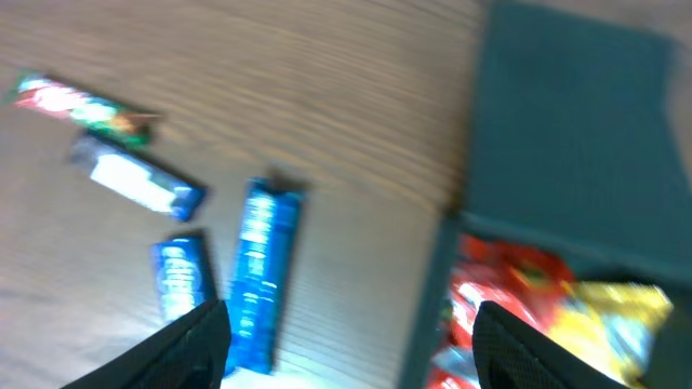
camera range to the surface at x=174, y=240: 12.8 in.
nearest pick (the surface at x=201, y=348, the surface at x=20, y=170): The surface at x=201, y=348.
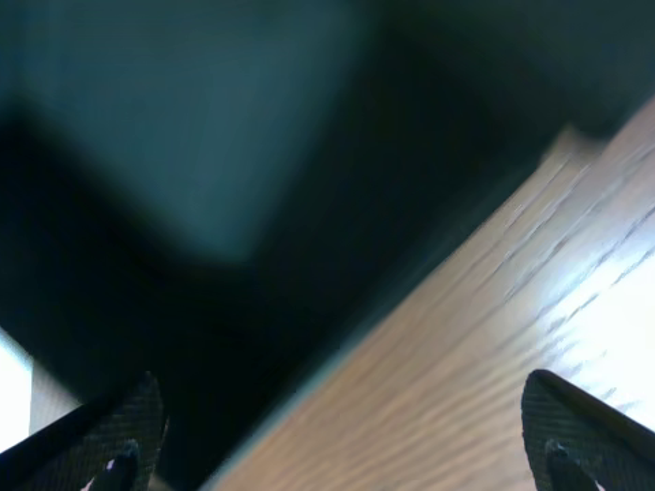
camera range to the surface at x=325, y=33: 5.5 in.
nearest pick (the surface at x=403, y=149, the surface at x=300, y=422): The surface at x=403, y=149.
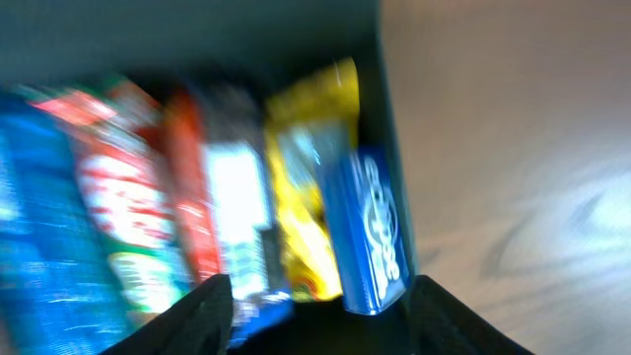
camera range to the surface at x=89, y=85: 5.5 in.
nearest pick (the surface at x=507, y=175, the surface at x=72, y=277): The surface at x=72, y=277.
